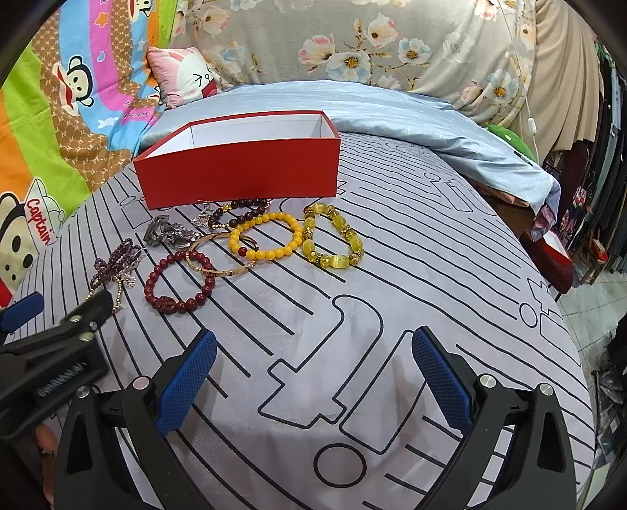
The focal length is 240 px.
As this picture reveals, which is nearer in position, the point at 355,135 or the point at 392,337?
the point at 392,337

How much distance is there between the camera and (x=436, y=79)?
0.840 m

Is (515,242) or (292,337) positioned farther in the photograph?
(515,242)

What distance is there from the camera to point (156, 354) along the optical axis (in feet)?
0.405

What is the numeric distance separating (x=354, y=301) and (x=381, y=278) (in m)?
0.031

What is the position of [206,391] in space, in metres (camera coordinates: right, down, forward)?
(-0.060, 0.071, 0.113)

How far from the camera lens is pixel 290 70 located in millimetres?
923

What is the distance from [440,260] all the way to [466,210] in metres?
0.117

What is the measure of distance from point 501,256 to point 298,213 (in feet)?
0.706

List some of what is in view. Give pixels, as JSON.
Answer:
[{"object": "gold bangle", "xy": [220, 259]}, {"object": "metal watch band", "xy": [169, 235]}, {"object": "brown bracelet", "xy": [239, 214]}, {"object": "orange bracelet", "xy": [265, 241]}, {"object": "dark red bracelet", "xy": [178, 283]}, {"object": "yellow stone bracelet", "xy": [333, 239]}]

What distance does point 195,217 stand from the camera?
226 millimetres

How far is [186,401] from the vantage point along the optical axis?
0.074m

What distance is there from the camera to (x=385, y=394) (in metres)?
0.116

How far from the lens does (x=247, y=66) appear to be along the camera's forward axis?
0.885 metres

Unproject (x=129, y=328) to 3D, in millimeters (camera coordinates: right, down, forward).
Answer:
(-134, 47, 134)

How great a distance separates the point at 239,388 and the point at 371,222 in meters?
0.180

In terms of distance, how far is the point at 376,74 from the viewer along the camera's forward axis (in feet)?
3.021

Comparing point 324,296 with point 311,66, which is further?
point 311,66
